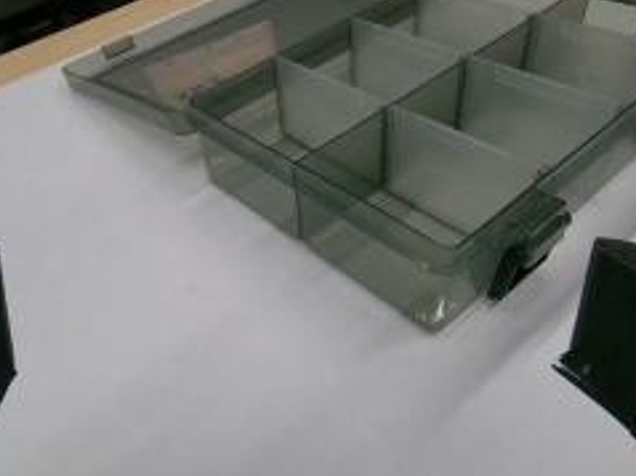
Of the two, the spot at 496,288 and the spot at 320,450, the farther is the spot at 496,288.
In camera coordinates, the box at 429,139 has a depth of 22 centimeters.
In this image, the depth of the spot at 187,402 is roughly 18 centimeters.
In camera coordinates, the spot at 272,43 has a depth of 35 centimeters.
Relative to the camera, the spot at 33,283 sits at a depth of 22 centimeters.
The camera is separated from the spot at 490,280 by 20 centimeters.
The spot at 246,373 sits 19 centimeters from the camera.
